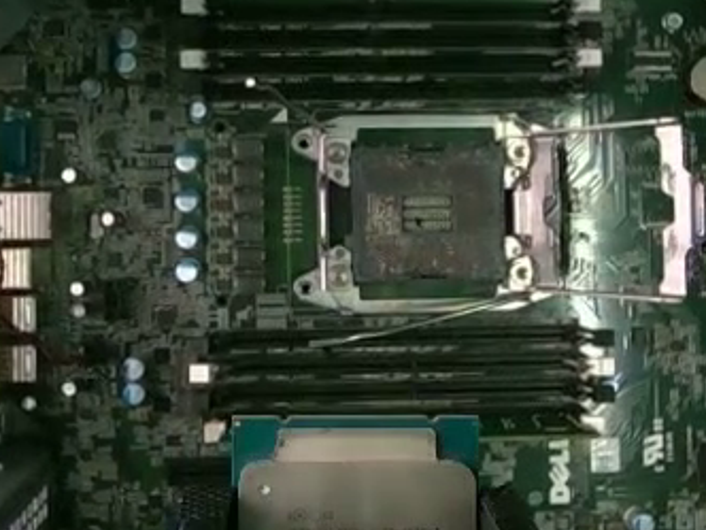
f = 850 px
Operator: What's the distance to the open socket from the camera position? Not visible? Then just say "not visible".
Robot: 32.6cm
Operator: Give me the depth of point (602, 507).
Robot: 34.1cm
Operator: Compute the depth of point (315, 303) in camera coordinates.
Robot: 32.5cm
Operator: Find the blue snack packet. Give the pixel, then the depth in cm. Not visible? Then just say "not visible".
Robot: not visible
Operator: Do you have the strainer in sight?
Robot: nope
